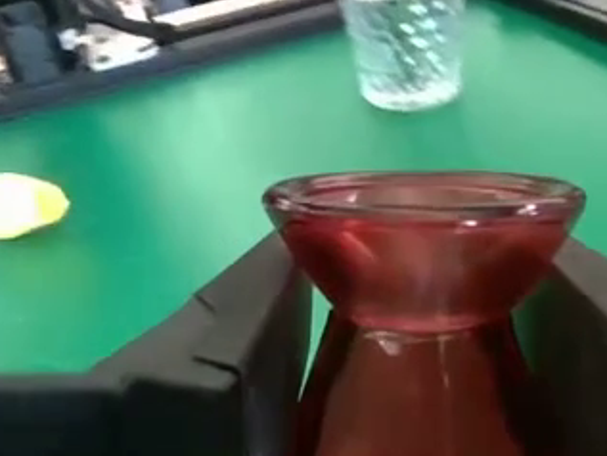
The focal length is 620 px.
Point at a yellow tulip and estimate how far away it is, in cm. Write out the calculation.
Pixel: (10, 204)
Opposite edges: (14, 175), (14, 238)
Size in pixels = 238 − 175 = 63 px
Actual size ≈ 3.2 cm
Distance = focal length × actual size / size in pixels = 620 × 3.2 / 63 = 31.5 cm
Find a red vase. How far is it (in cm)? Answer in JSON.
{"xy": [424, 248], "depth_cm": 7.2}
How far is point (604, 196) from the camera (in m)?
0.280
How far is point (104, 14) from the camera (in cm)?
48.0
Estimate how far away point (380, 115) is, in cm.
38.4
